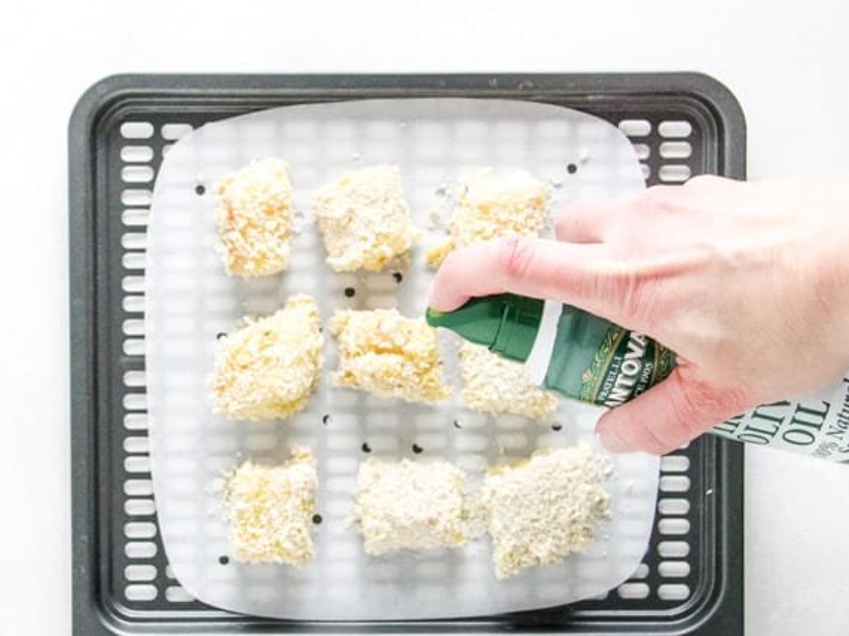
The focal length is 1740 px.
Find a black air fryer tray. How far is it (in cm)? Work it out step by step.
Position in the image: (118, 443)
Edge pixels: (76, 294), (736, 580)
Size in the image = sqrt((736 - 76)^2 + (580 - 294)^2) = 719 px
Physical size ≈ 32.0 cm
Depth = focal length * physical size / size in the image = 1740 * 32.0 / 719 = 77.4 cm
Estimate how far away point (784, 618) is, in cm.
79.2
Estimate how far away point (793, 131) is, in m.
0.785
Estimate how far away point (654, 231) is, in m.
0.619
